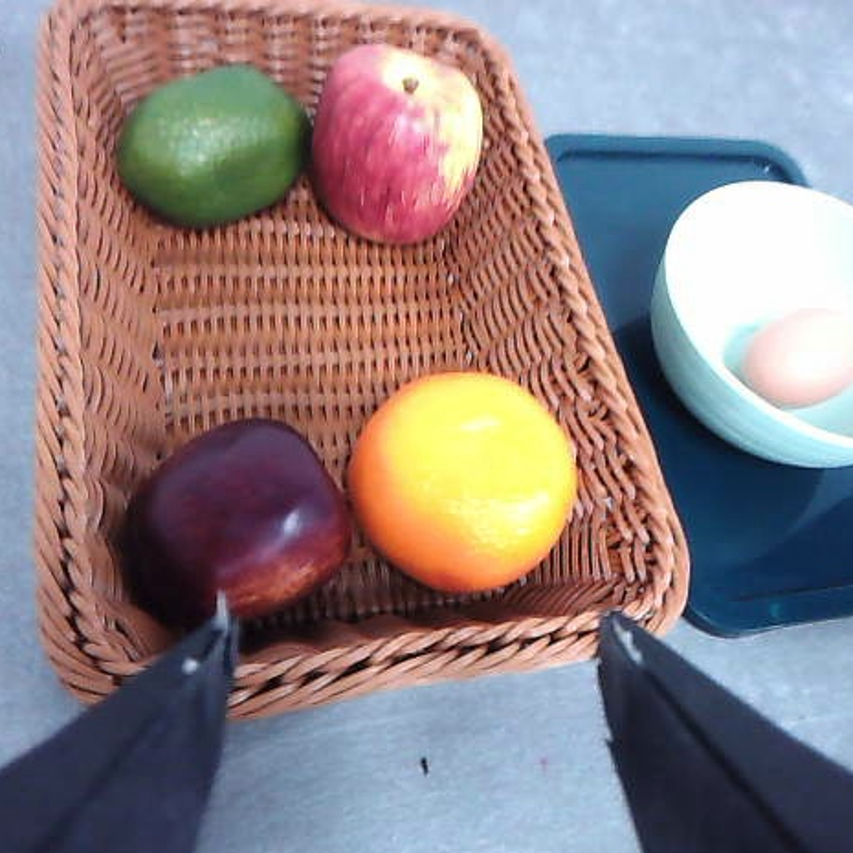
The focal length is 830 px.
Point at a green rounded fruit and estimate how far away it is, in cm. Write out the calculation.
Pixel: (213, 145)
Endpoints: (122, 175), (306, 120)
Span in the image = sqrt((306 - 122)^2 + (175 - 120)^2) = 192 px
Actual span: about 7.8 cm
Depth = focal length * actual span / span in the image = 830 * 7.8 / 192 = 33.7 cm
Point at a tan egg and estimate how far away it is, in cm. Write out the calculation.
Pixel: (804, 358)
Endpoints: (783, 315), (825, 399)
Span in the image = sqrt((825 - 783)^2 + (399 - 315)^2) = 94 px
Actual span: about 4.4 cm
Depth = focal length * actual span / span in the image = 830 * 4.4 / 94 = 38.9 cm
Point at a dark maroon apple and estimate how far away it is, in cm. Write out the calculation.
Pixel: (239, 523)
Endpoints: (126, 581), (328, 475)
Span in the image = sqrt((328 - 126)^2 + (581 - 475)^2) = 228 px
Actual span: about 6.8 cm
Depth = focal length * actual span / span in the image = 830 * 6.8 / 228 = 24.8 cm
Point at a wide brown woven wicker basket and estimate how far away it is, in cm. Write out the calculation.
Pixel: (92, 367)
Endpoints: (39, 359), (620, 359)
Span in the image = 620 - 39 = 581 px
Actual span: about 19.9 cm
Depth = focal length * actual span / span in the image = 830 * 19.9 / 581 = 28.4 cm
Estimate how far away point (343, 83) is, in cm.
33.0
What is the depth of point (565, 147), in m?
0.452
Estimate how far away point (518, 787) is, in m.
0.289
